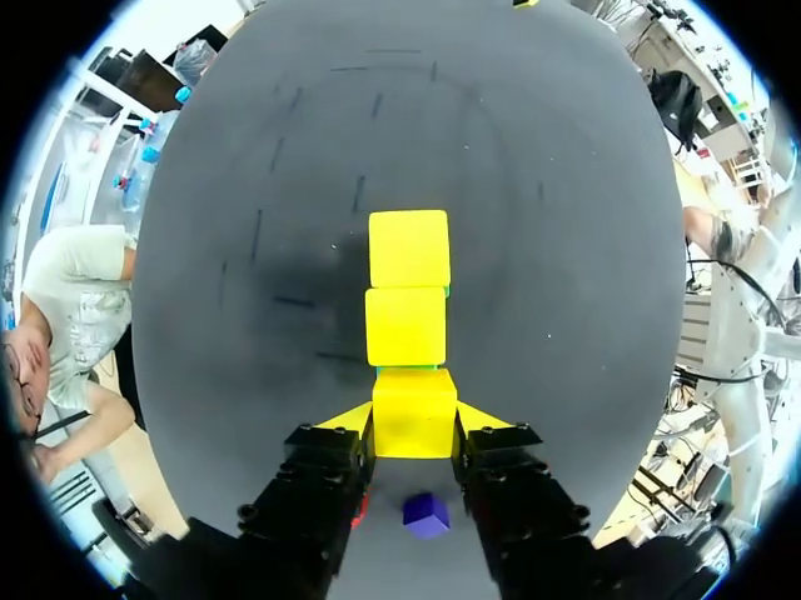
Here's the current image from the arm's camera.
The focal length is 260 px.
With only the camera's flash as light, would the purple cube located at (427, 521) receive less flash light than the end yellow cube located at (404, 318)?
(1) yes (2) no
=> 1
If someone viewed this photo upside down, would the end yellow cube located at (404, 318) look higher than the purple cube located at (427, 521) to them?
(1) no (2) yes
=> 1
